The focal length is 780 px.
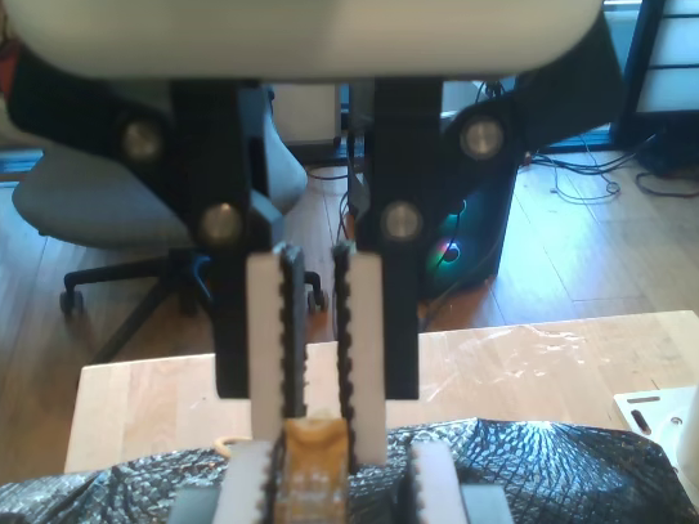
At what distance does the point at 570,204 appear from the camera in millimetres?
2311

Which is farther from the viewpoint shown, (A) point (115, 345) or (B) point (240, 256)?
(A) point (115, 345)

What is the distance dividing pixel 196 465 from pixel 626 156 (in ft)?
7.49

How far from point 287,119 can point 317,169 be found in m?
0.18

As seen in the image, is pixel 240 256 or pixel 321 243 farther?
pixel 321 243

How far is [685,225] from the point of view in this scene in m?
2.23

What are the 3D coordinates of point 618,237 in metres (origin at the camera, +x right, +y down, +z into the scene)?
(0.744, -0.067, 2.179)

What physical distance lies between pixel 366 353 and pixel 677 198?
94.93 inches

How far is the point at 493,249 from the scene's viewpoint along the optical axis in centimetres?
191.6

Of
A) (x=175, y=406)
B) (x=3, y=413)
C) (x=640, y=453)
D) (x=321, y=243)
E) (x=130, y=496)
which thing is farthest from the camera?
(x=321, y=243)

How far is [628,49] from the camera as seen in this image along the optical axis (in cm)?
249.0

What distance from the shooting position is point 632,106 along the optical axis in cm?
254.8

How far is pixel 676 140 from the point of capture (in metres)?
2.62

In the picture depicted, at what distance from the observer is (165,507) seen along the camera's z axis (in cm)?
49.7

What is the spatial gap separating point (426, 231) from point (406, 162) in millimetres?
14

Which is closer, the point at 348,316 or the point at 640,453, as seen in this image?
the point at 348,316

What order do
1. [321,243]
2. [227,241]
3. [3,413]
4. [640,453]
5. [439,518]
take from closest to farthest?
1. [439,518]
2. [227,241]
3. [640,453]
4. [3,413]
5. [321,243]

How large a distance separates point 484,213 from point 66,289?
100.0 cm

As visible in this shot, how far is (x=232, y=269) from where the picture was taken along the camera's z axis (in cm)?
14.6

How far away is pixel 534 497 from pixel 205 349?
1.31 meters

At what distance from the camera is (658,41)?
95.92 inches

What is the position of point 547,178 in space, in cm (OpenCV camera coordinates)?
(61.0, -25.7, 242.7)

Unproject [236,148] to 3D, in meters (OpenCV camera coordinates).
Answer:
(-0.020, -0.020, 0.140)
